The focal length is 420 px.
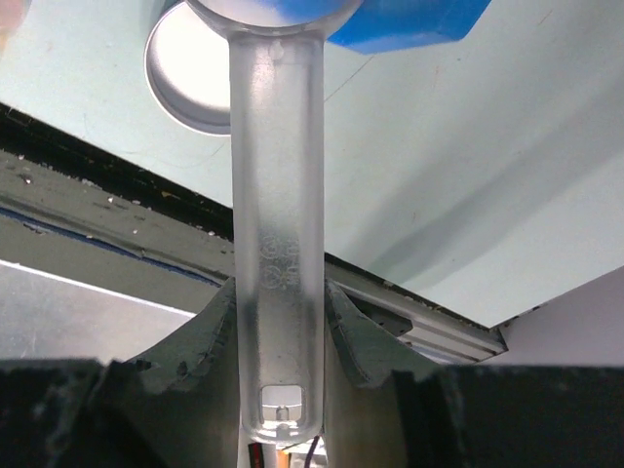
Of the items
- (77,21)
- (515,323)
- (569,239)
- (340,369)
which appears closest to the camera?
(340,369)

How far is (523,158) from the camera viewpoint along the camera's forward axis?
0.340 m

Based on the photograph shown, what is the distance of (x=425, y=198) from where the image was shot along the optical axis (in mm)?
359

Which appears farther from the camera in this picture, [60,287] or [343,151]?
[60,287]

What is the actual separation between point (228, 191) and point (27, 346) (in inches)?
12.86

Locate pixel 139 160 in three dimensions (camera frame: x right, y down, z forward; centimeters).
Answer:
(-11.9, -5.1, 28.3)

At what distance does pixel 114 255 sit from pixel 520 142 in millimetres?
338

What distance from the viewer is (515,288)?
1.660 ft

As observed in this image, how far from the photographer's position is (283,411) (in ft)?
0.387

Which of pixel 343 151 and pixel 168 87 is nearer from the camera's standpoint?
pixel 168 87

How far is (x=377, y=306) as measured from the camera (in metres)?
0.487

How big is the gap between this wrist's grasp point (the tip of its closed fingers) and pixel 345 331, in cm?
5.8

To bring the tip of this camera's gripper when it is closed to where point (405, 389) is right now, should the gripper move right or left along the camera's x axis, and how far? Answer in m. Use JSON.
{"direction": "right", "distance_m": 0.020}

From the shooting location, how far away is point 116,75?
0.770ft

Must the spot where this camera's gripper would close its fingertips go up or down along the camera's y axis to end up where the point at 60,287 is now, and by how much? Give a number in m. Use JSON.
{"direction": "down", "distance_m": 0.031}

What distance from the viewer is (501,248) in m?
0.435

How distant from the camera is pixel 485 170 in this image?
0.344 m

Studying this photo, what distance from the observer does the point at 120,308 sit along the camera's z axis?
413 millimetres

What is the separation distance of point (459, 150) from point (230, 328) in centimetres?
27.3

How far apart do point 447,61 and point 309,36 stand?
0.697ft

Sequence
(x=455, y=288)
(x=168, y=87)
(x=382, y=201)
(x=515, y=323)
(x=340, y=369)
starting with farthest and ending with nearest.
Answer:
(x=515, y=323) → (x=455, y=288) → (x=382, y=201) → (x=168, y=87) → (x=340, y=369)

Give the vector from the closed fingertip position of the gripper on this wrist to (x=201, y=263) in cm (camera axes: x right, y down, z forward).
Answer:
(-9.0, 0.9, 22.9)

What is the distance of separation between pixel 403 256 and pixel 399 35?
29.4cm

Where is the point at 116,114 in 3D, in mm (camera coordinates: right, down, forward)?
(-122, -75, 253)

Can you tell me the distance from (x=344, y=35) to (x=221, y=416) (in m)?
0.157

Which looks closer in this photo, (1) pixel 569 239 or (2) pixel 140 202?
(2) pixel 140 202

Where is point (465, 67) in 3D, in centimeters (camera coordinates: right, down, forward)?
(9.6, -10.4, 26.9)
